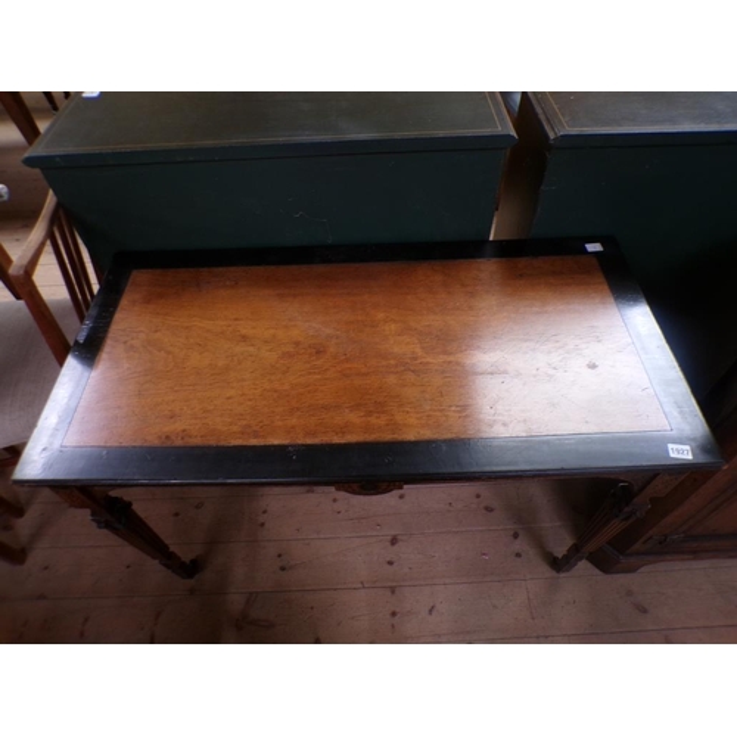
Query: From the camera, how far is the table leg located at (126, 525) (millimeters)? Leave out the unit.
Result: 1243
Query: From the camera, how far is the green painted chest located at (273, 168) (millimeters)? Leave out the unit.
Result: 1238
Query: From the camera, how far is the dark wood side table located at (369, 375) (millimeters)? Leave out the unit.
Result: 1119
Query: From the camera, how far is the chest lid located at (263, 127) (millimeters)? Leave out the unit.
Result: 1229
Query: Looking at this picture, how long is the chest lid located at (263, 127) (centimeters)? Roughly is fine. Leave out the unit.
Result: 94
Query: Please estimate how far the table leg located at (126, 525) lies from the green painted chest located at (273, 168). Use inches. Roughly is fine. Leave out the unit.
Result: 31
